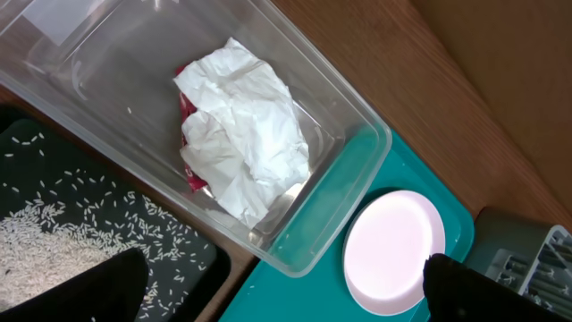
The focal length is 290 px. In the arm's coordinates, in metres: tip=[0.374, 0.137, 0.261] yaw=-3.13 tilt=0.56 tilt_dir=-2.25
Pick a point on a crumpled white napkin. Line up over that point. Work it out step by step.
Crumpled white napkin: at (246, 130)
Spot straight below the gripper: (207, 186)
Gap right in the image ~ 0.038 m
Gap up in the image ~ 0.059 m
Image right, in the arm's axes = (cos(yaw), sin(yaw)) = (cos(-3.13), sin(-3.13)) = (-1.000, -0.012)
Image up, in the arm's axes = (-sin(yaw), cos(yaw)) = (0.012, -1.000)
Move = gap right * image right + gap up * image up = 0.038 * (-1.000, -0.012) + 0.059 * (0.012, -1.000) = (-0.037, -0.059) m
New position = tip + move = (0.374, 0.137) + (-0.037, -0.059) = (0.337, 0.078) m
Distance to move = sqrt((-0.037)**2 + (-0.059)**2) = 0.070 m
Lined up before the move (within 0.02 m)? 0.070 >= 0.02, so no
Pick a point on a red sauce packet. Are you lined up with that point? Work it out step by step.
Red sauce packet: at (190, 174)
Spot straight below the gripper: (207, 186)
Gap right in the image ~ -0.016 m
Gap up in the image ~ 0.011 m
Image right, in the arm's axes = (cos(yaw), sin(yaw)) = (cos(-3.13), sin(-3.13)) = (-1.000, -0.012)
Image up, in the arm's axes = (-sin(yaw), cos(yaw)) = (0.012, -1.000)
Move = gap right * image right + gap up * image up = -0.016 * (-1.000, -0.012) + 0.011 * (0.012, -1.000) = (0.016, -0.011) m
New position = tip + move = (0.374, 0.137) + (0.016, -0.011) = (0.390, 0.126) m
Distance to move = sqrt(0.016**2 + (-0.011)**2) = 0.019 m
Lined up (within 0.02 m)? 0.019 < 0.02, so yes
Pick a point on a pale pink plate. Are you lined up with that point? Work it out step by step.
Pale pink plate: at (393, 250)
Spot straight below the gripper: (207, 186)
Gap right in the image ~ 0.282 m
Gap up in the image ~ -0.113 m
Image right, in the arm's axes = (cos(yaw), sin(yaw)) = (cos(-3.13), sin(-3.13)) = (-1.000, -0.012)
Image up, in the arm's axes = (-sin(yaw), cos(yaw)) = (0.012, -1.000)
Move = gap right * image right + gap up * image up = 0.282 * (-1.000, -0.012) + (-0.113) * (0.012, -1.000) = (-0.283, 0.110) m
New position = tip + move = (0.374, 0.137) + (-0.283, 0.110) = (0.091, 0.247) m
Distance to move = sqrt((-0.283)**2 + 0.110**2) = 0.304 m
Lined up (within 0.02 m)? 0.304 >= 0.02, so no
